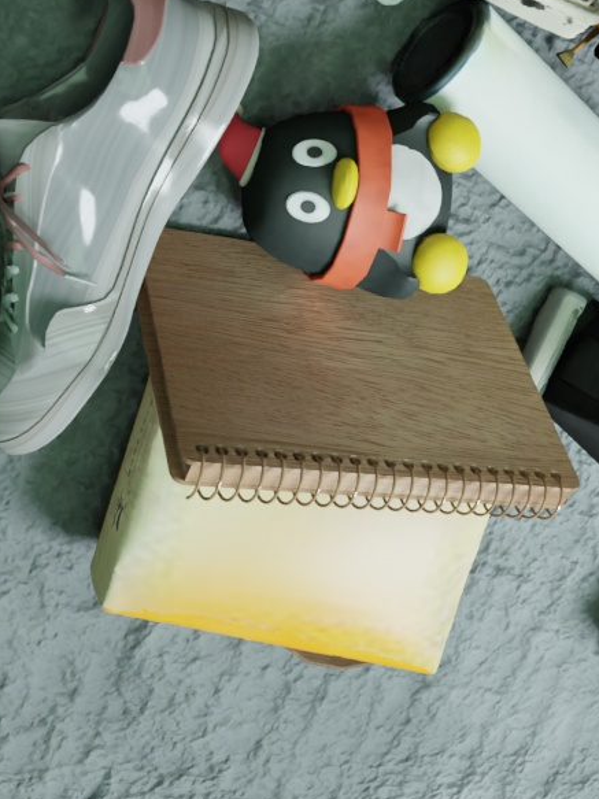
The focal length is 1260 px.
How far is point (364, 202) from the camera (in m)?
0.581
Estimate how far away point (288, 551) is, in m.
0.638
